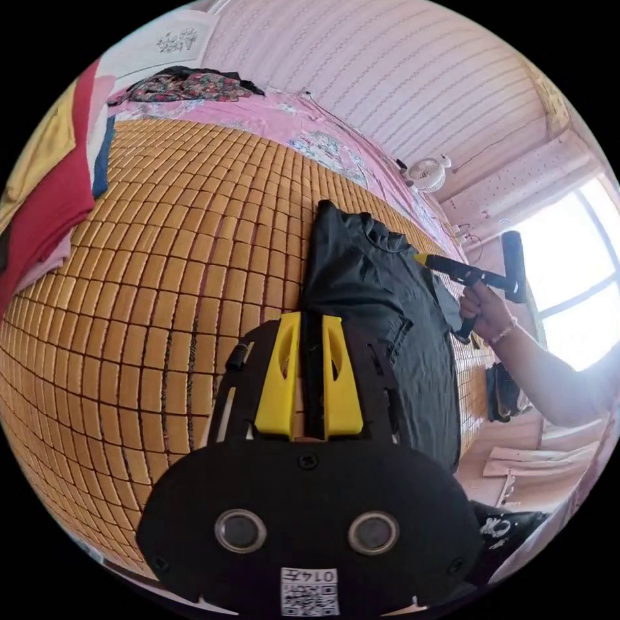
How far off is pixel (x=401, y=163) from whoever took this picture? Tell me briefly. 1.177 m from the camera.
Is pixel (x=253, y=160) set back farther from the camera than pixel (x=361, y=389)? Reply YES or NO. YES.
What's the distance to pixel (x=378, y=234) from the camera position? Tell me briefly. Close to 0.467 m.
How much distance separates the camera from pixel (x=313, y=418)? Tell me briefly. Close to 0.223 m.
